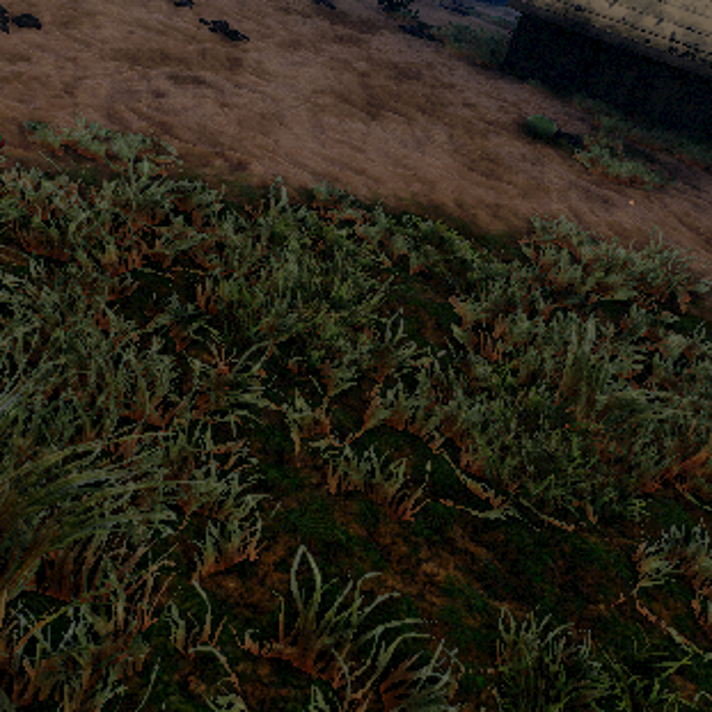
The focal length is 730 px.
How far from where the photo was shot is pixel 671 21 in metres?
9.57

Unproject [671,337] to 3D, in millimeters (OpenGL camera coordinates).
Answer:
(1501, 111, -3465)

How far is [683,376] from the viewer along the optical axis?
10.4 ft

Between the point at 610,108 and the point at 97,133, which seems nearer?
the point at 97,133

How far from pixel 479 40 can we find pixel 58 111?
1069cm

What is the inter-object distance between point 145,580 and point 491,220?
332cm

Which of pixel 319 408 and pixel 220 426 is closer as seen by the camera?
pixel 220 426

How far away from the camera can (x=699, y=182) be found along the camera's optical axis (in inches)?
303

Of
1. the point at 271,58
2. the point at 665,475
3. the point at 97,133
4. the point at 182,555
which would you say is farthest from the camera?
the point at 271,58

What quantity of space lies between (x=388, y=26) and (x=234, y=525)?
37.0ft

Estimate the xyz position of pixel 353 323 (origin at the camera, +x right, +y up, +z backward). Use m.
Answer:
(0.00, 0.13, -2.51)

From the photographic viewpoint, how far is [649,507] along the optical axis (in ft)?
7.76

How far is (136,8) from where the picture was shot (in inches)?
246

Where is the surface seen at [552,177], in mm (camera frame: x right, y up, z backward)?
(1608, 1480, -5766)

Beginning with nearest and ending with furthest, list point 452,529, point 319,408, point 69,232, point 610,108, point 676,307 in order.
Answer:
point 452,529
point 319,408
point 69,232
point 676,307
point 610,108

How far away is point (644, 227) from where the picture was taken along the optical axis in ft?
17.5

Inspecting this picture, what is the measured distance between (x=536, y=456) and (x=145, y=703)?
130 centimetres

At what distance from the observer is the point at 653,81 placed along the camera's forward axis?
10071 mm

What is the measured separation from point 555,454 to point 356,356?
693 millimetres

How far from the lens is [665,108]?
33.3ft

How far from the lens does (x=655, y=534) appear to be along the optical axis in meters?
2.28

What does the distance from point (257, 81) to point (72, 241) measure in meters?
3.58

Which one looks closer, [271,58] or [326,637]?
[326,637]
